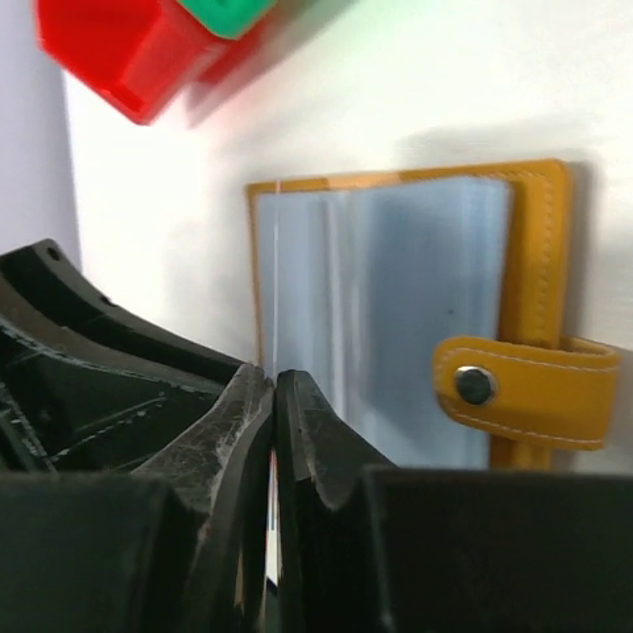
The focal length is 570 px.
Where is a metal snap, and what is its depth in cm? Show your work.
Position in the image: (476, 388)
Edge pixels: (458, 368), (491, 400)
Span in pixels = sqrt((491 - 458)^2 + (400 - 368)^2) = 46 px
Physical span: about 1.0 cm
Distance = focal length * physical span / span in pixels = 570 * 1.0 / 46 = 12.4 cm
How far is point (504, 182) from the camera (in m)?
0.138
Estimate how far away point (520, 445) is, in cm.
14.4
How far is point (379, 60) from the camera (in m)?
0.188
